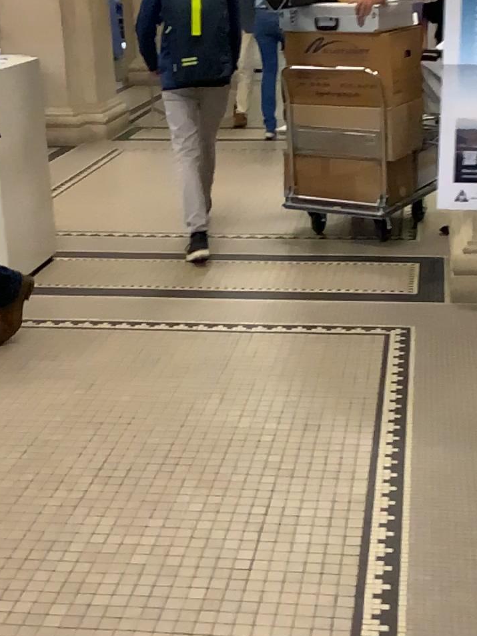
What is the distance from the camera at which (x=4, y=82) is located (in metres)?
4.76

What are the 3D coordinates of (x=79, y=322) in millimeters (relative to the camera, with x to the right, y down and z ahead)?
(-651, 17, 4417)

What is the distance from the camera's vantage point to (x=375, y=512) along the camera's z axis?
2.90 meters

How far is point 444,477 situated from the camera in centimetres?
305

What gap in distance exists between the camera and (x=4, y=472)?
3.20m

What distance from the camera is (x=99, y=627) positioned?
8.10ft

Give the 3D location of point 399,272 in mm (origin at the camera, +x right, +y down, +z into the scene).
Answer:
(731, -207, 4785)

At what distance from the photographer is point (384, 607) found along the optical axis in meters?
2.48

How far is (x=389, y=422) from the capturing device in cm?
343

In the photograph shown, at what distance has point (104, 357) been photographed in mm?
4070

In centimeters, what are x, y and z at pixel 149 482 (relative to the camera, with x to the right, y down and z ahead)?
(-25, 47, 311)

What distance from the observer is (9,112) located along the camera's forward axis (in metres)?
4.77
